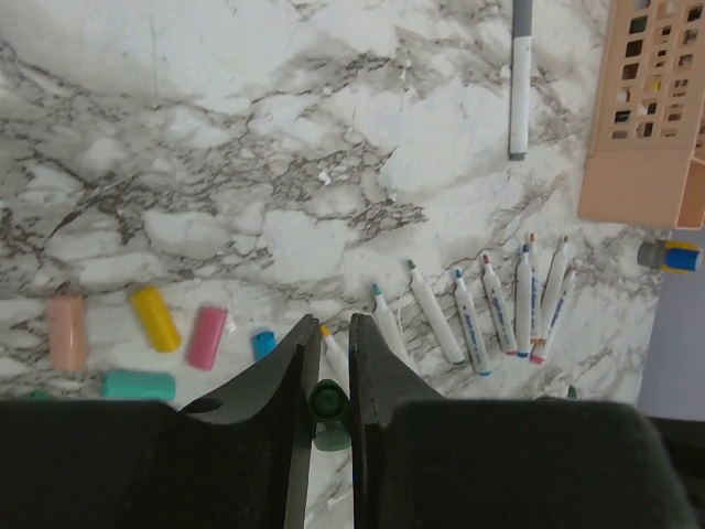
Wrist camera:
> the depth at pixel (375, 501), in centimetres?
That's 6.3 centimetres.
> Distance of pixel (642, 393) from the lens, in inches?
Close to 28.4 inches.
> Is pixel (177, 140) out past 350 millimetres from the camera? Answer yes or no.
no
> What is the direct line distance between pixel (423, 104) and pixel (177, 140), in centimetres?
It comes to 16.3 centimetres.
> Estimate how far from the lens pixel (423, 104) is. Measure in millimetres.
The depth is 286 millimetres.
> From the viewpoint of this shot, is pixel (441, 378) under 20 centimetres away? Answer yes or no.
no
